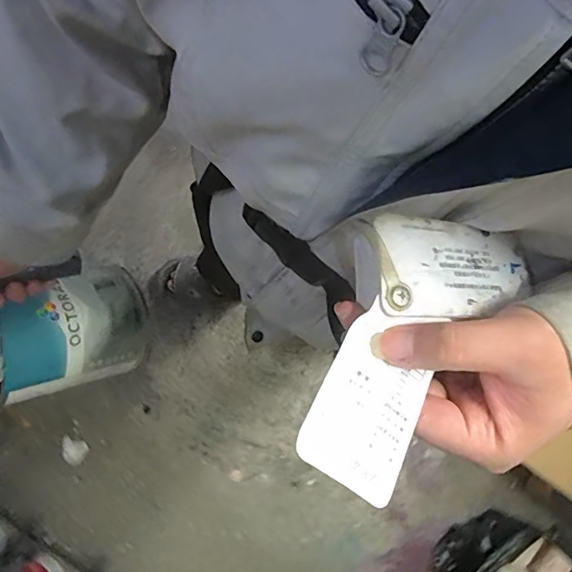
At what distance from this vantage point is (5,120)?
0.389m

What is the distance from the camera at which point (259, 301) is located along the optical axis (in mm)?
470

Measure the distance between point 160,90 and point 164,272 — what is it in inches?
38.65

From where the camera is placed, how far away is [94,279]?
67.6 cm

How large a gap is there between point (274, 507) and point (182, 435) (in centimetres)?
29.0

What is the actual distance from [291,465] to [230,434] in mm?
176

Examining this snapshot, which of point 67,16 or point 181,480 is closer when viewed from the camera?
point 67,16

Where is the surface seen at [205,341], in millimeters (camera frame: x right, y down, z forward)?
(-221, 152, 1344)

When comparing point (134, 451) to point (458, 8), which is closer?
point (458, 8)

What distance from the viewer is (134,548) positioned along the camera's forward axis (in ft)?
3.651

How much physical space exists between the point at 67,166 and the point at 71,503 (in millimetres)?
982

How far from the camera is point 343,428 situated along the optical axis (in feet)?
0.705

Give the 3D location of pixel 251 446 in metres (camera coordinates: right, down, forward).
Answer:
(-0.088, 0.413, 1.251)

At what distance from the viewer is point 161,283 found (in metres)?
1.327

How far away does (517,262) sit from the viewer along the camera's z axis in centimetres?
27.4

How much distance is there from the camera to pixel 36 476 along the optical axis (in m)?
1.148

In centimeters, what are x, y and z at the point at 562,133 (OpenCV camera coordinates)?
(8.9, -4.9, 15.7)

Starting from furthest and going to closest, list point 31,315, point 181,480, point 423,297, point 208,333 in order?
point 208,333, point 181,480, point 31,315, point 423,297

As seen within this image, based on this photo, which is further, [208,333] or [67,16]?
[208,333]

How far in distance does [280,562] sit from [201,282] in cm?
70.6

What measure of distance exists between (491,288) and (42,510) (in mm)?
1180

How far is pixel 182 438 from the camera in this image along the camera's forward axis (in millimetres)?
1227

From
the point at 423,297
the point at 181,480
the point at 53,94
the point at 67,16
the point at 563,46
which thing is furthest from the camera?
the point at 181,480
